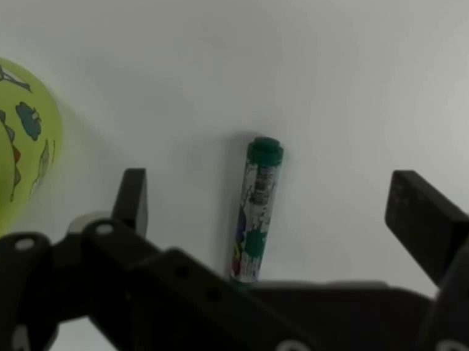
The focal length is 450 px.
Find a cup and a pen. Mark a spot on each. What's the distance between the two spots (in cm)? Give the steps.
Cup: pixel (18, 124), depth ≈ 19.5 cm
Pen: pixel (257, 210), depth ≈ 25.6 cm
Offset in the image plane ≈ 12.3 cm
Depth offset = 25.6 - 19.5 = 6.1 cm
Straight-line distance = √(offset in the image plane² + depth offset²) = √(12.3² + 6.1²) = 13.7 cm
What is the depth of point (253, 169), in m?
0.249
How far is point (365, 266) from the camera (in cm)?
29.1
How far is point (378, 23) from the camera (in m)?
0.247
